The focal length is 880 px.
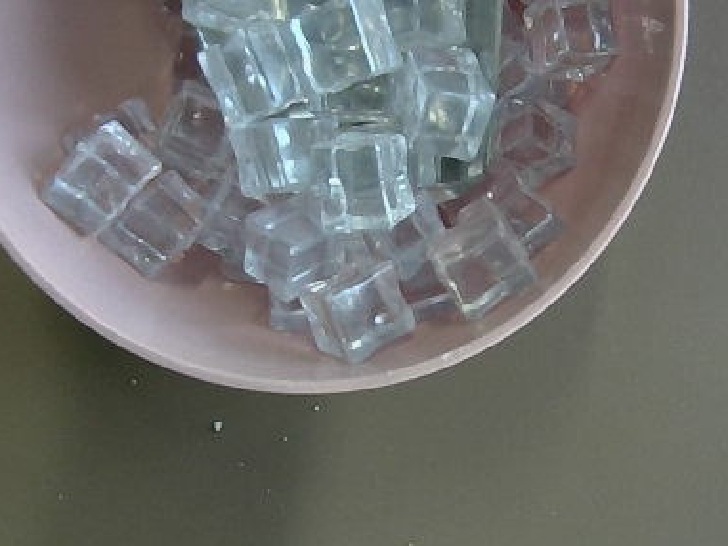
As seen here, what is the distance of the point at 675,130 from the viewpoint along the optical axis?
31.9 centimetres

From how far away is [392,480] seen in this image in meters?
0.33

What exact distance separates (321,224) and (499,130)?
68mm

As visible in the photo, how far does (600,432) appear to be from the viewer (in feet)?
1.05

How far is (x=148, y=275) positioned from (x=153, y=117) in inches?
2.53

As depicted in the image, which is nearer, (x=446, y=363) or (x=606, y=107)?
(x=446, y=363)

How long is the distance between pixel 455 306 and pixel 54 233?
11.6cm

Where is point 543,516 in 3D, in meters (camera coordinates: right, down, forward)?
(0.067, 0.091, 0.324)

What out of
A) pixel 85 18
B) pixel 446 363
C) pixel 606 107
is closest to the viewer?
pixel 446 363

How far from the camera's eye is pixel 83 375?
341 millimetres

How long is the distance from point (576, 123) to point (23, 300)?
21.2 centimetres

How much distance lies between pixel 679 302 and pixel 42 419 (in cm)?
24.1

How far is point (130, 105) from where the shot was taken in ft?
0.97

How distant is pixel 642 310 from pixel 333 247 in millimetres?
131

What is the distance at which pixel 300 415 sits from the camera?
33.3 centimetres

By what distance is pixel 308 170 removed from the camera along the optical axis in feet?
0.82

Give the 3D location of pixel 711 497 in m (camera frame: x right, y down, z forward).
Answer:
(0.130, 0.084, 0.317)

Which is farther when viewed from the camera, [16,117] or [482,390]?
[482,390]

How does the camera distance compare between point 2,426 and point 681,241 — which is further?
point 2,426

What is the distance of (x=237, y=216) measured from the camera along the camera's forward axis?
276 millimetres

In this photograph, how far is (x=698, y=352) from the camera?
0.32 meters

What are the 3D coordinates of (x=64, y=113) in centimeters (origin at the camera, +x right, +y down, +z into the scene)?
(-9.3, -5.0, 28.9)

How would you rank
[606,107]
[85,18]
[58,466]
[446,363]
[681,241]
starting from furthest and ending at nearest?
[58,466], [681,241], [85,18], [606,107], [446,363]
